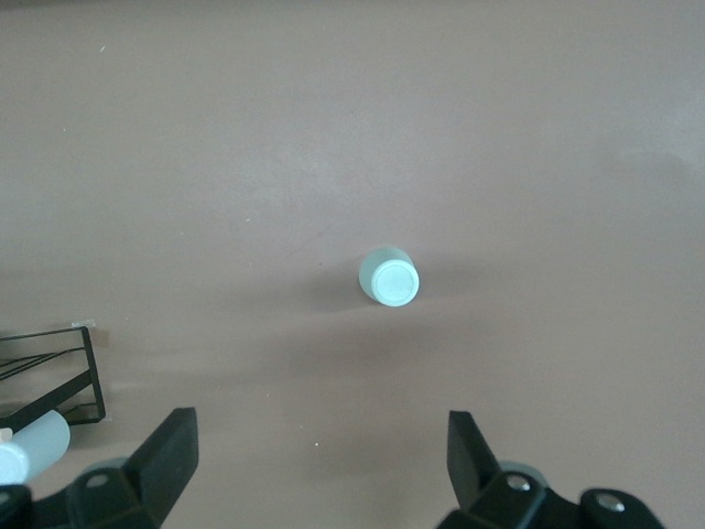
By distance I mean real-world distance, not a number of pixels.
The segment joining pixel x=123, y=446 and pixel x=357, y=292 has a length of 391 mm.
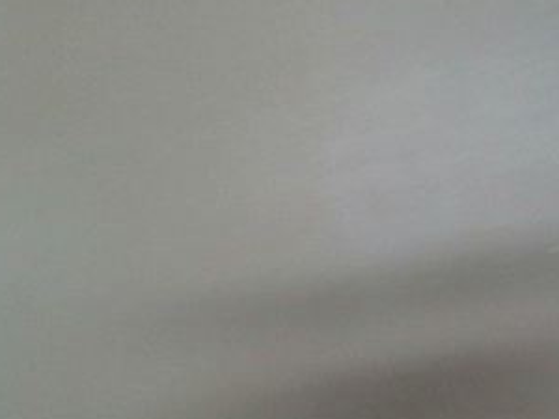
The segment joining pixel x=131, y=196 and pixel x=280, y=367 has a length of 156 mm.
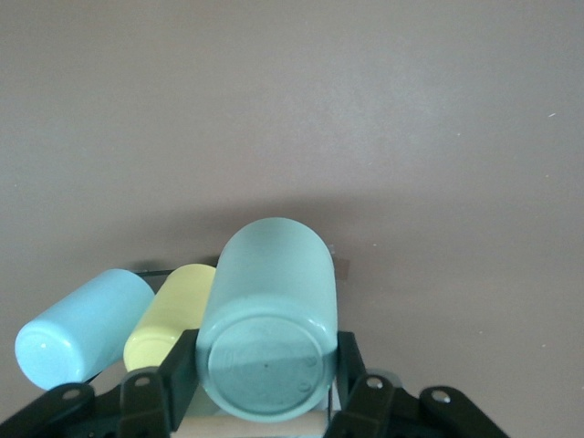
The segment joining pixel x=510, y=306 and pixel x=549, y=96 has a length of 214 mm.
